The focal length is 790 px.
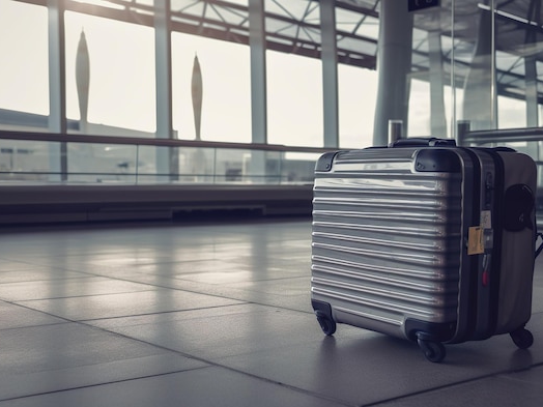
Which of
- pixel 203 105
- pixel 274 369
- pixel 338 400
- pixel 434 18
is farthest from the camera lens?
pixel 203 105

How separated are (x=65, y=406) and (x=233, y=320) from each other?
143 cm

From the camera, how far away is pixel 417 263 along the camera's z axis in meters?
2.72

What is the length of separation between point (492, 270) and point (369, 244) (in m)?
0.46

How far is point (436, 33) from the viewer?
11962 millimetres

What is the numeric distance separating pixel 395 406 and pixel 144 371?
33.4 inches

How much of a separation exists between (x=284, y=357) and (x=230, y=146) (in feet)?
43.2

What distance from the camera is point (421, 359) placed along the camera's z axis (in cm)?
268

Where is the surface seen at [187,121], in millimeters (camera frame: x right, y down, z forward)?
(-2011, -1950, 18878)

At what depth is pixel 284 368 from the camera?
255cm

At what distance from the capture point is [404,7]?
1456 cm

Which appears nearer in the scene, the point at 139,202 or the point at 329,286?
the point at 329,286

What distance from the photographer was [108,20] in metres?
17.1

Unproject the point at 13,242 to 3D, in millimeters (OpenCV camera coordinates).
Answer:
(-2784, 426, 8600)

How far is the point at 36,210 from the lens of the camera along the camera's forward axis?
12.0 m

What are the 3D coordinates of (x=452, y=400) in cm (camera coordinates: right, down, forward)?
(49, 53, 214)

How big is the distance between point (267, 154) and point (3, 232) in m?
6.99

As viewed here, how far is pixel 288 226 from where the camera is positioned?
1222 cm

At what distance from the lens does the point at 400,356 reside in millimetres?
2730

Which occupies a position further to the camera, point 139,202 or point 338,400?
point 139,202

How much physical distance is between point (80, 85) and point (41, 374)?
48.1 feet

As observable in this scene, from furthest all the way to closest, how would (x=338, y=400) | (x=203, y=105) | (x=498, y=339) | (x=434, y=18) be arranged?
(x=203, y=105) > (x=434, y=18) > (x=498, y=339) > (x=338, y=400)

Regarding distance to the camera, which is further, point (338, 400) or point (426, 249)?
point (426, 249)
